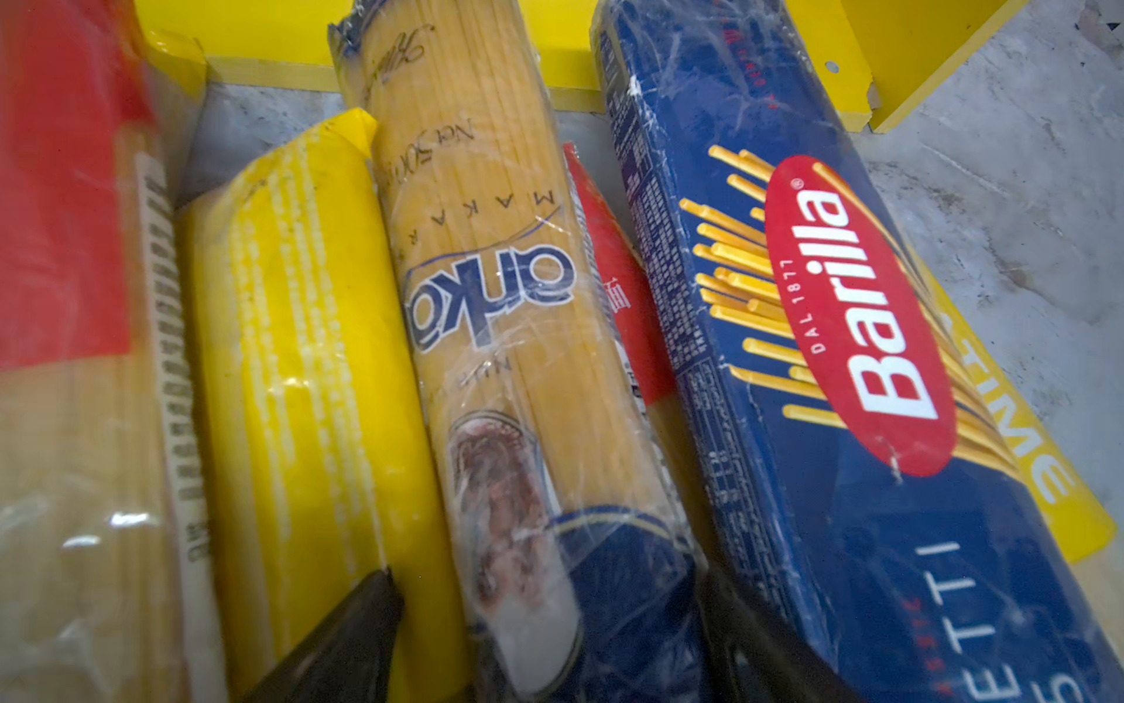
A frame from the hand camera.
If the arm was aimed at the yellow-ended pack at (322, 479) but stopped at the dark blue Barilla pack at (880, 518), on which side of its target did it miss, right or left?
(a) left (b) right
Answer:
(b) right
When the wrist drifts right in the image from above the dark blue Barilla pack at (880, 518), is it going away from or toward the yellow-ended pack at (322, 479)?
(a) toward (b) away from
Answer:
(b) away from
